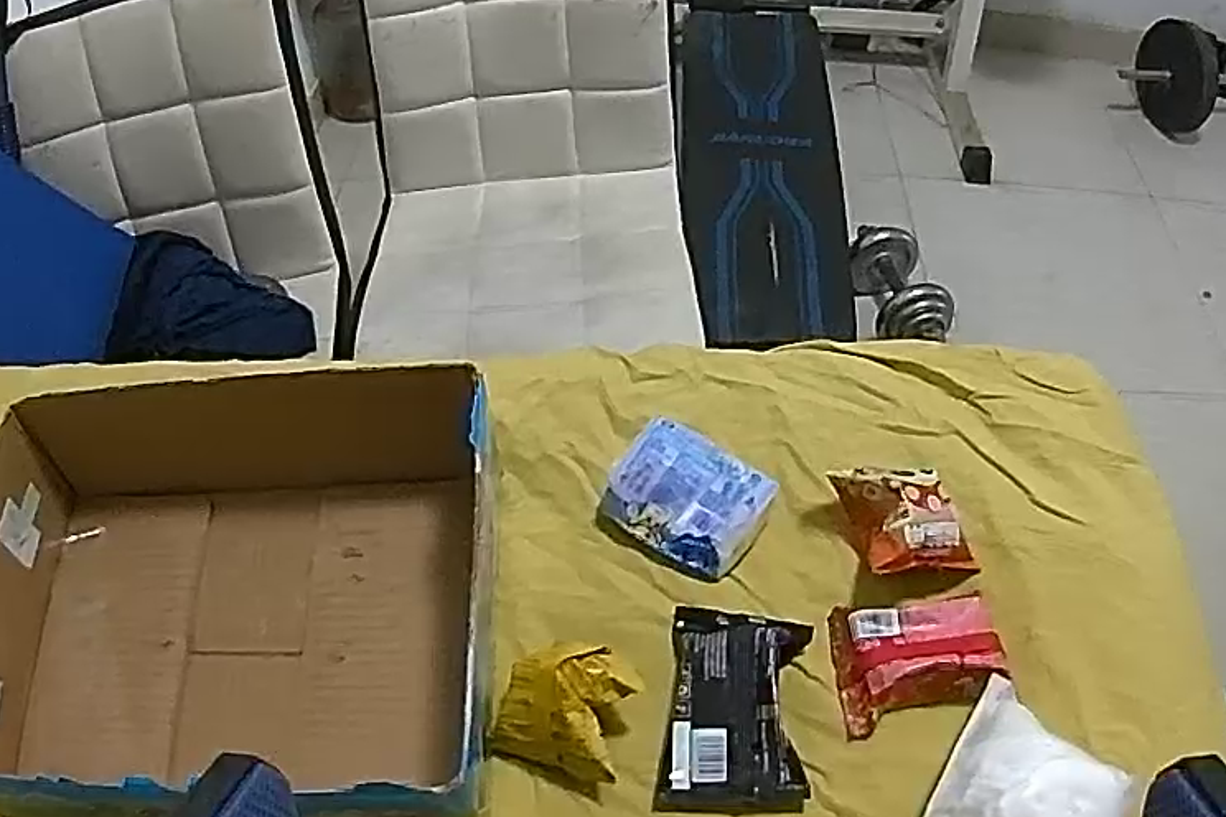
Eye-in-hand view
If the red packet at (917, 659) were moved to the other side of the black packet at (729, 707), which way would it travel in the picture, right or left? left
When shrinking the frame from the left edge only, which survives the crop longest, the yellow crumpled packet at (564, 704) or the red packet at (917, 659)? the red packet
